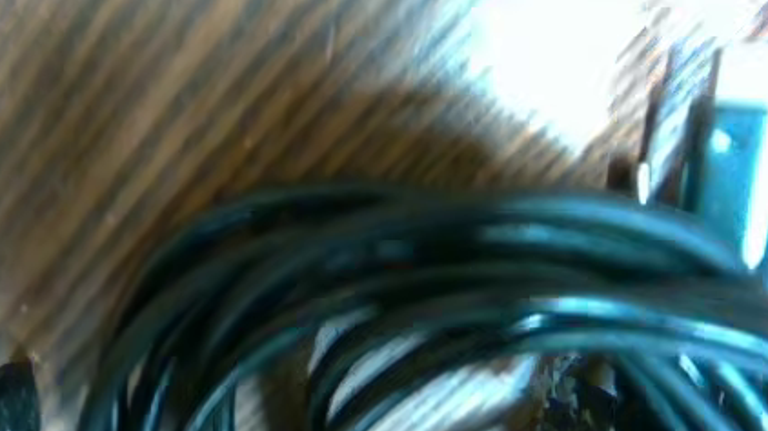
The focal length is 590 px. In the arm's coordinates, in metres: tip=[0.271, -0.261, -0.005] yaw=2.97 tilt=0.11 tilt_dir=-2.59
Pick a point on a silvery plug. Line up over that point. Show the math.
Silvery plug: at (748, 135)
Going straight down, the gripper lands at: (292, 398)
Gap right in the picture ≈ 0.067 m
Gap up in the picture ≈ 0.043 m
Picture right, in the arm's axes = (cos(yaw), sin(yaw)) = (cos(2.97), sin(2.97)) = (-0.985, 0.171)
Picture up, in the arm's axes = (-sin(yaw), cos(yaw)) = (-0.171, -0.985)
Move = gap right × picture right + gap up × picture up = 0.067 × (-0.985, 0.171) + 0.043 × (-0.171, -0.985) = (-0.073, -0.031) m
New position = tip + move = (0.271, -0.261) + (-0.073, -0.031) = (0.198, -0.292) m
Length of the move = √((-0.073)² + (-0.031)²) = 0.079 m
Lined up before the move (within 0.02 m)? 0.079 ≥ 0.02, so no
